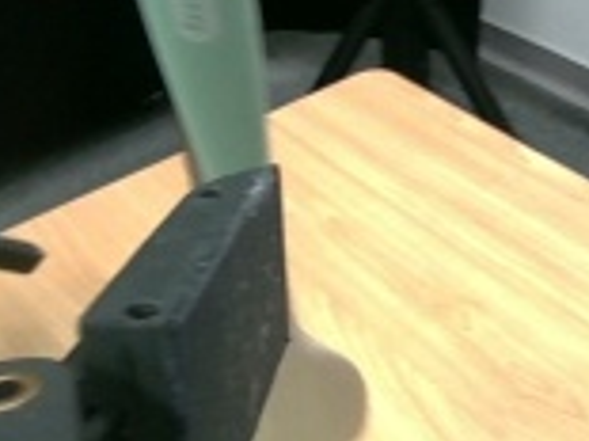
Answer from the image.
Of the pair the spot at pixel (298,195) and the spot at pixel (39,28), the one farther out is the spot at pixel (39,28).
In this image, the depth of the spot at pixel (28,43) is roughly one hundred fifty-seven centimetres.
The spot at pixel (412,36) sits one hundred seventy centimetres from the camera.
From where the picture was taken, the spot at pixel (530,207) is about sixty-three centimetres away.
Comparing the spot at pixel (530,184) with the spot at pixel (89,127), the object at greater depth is the spot at pixel (89,127).
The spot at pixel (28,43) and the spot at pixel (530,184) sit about one hundred sixteen centimetres from each other.
